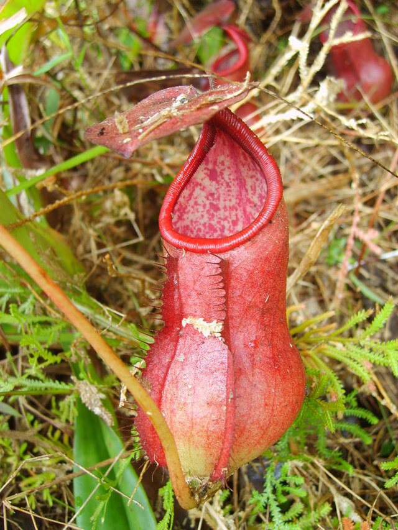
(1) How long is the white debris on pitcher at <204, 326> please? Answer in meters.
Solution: Around 0.013 meters, longest side.
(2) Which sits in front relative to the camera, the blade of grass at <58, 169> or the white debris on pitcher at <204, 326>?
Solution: The white debris on pitcher is closer to the camera.
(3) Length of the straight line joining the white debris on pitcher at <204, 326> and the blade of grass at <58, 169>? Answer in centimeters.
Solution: Estimated: 11.1 centimeters.
